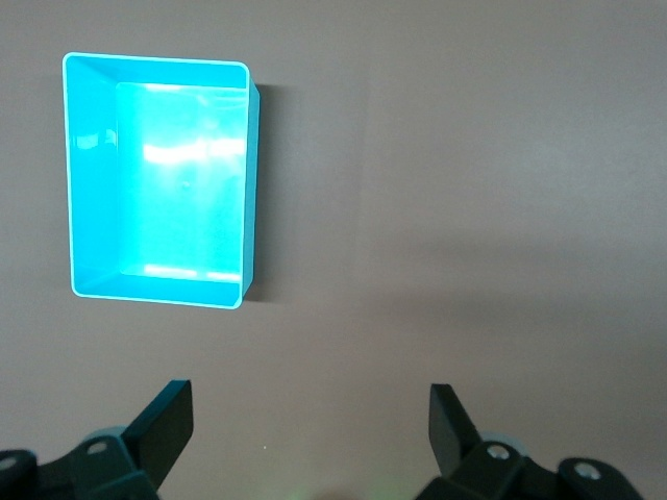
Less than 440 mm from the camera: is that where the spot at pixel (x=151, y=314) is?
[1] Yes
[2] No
2
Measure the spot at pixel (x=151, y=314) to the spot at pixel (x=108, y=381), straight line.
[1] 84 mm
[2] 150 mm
2
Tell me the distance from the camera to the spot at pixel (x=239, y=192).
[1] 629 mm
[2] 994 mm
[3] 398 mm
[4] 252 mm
1
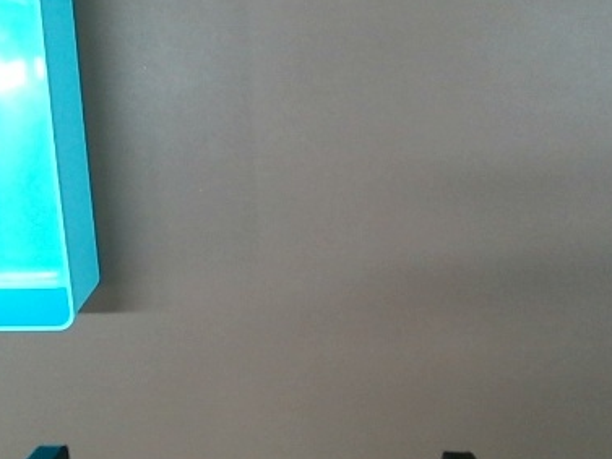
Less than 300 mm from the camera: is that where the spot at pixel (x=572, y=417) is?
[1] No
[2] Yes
1
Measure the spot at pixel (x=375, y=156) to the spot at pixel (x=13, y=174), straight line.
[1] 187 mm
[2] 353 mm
2
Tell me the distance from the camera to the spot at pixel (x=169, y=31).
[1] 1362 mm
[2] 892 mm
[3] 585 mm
3
